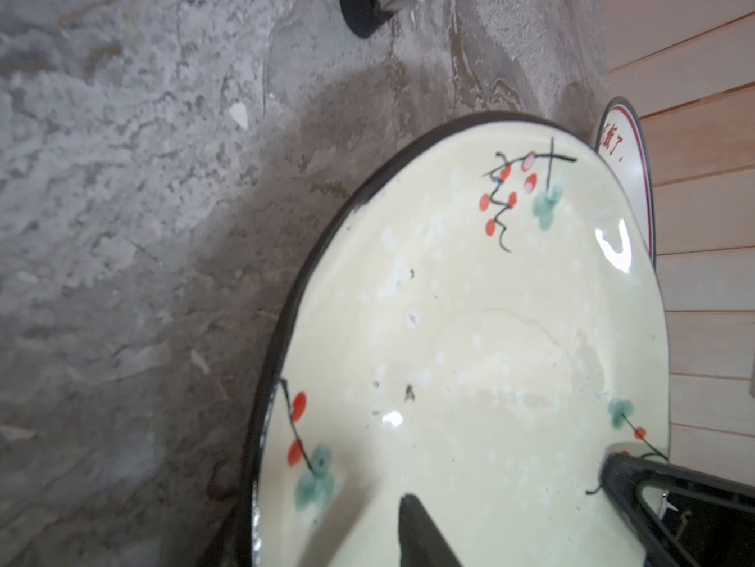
Q: tcp to the cream floral plate seen at (468,364) along the approach axis, how far
I need it in m.
A: 0.05 meters more.
Q: Which side would I find the cream floral plate seen at (468,364) on relative to my fingers, left or right?
A: Right, that's it.
Q: Find the gripper-frame vertical offset from the pointing axis to the cream floral plate seen at (468,364). I need it in m.
A: Roughly 0.01 meters up.
